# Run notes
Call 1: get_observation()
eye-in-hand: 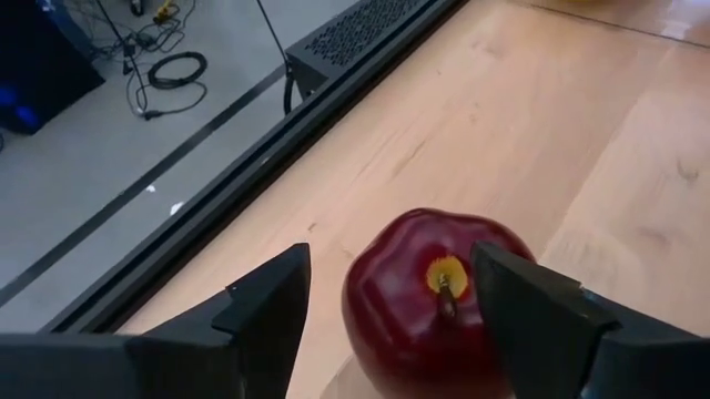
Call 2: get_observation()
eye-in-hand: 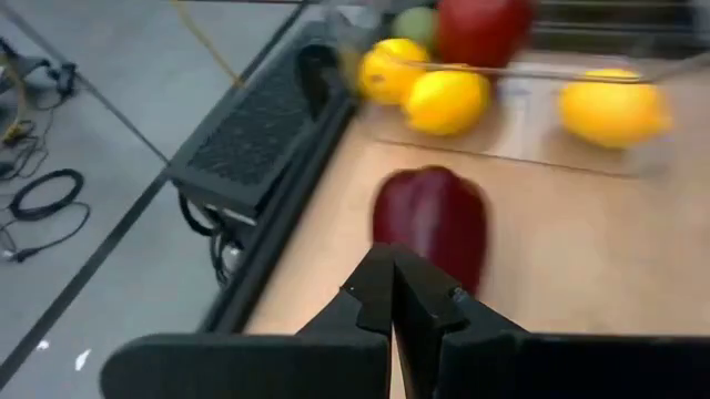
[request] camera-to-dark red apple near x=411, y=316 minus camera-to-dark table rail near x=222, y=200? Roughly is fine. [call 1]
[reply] -11 cm
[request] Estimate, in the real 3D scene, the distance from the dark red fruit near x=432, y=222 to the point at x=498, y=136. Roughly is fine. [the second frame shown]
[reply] 15 cm
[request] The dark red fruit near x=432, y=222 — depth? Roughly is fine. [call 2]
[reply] 19 cm
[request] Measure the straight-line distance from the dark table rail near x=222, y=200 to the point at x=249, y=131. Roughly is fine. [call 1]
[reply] 136 cm
